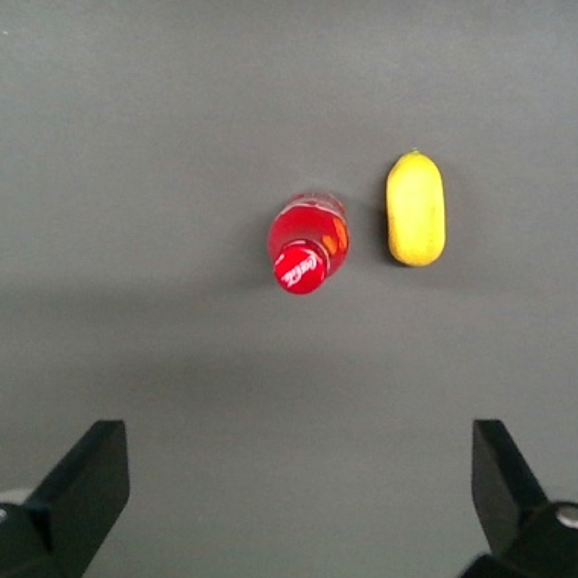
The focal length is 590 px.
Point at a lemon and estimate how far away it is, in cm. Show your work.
Location: (414, 212)
Endpoints: (411, 151), (420, 266)
Size in the image = sqrt((420 - 411)^2 + (266 - 151)^2) = 115 px
Real size ≈ 8.8 cm
Depth = focal length * real size / size in the image = 590 * 8.8 / 115 = 45.1 cm
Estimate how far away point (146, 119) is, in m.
0.473
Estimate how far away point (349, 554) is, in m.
0.530
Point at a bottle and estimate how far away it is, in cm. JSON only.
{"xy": [311, 242], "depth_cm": 31.7}
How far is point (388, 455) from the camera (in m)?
0.516
